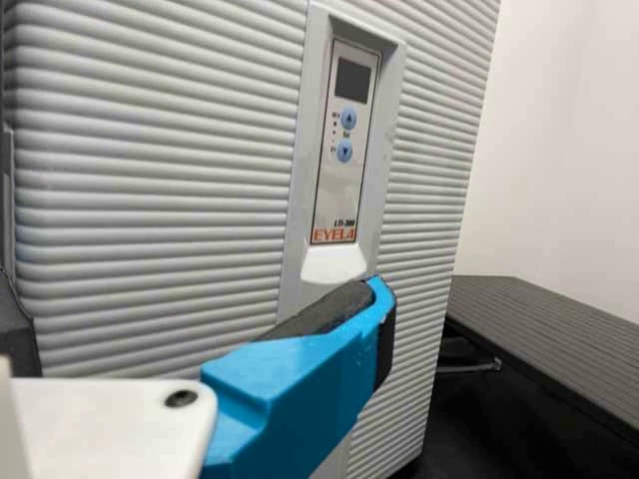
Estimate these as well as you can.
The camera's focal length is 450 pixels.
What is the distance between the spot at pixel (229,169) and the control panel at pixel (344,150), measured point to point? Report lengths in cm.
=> around 7.7 centimeters
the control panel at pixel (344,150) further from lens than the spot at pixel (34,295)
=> yes
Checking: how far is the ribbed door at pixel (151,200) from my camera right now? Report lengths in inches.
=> around 7.7 inches
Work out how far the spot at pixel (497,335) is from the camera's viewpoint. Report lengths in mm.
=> around 412 millimeters
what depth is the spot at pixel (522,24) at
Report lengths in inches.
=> around 27.0 inches
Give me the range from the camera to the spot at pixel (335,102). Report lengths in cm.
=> around 25.0 centimeters
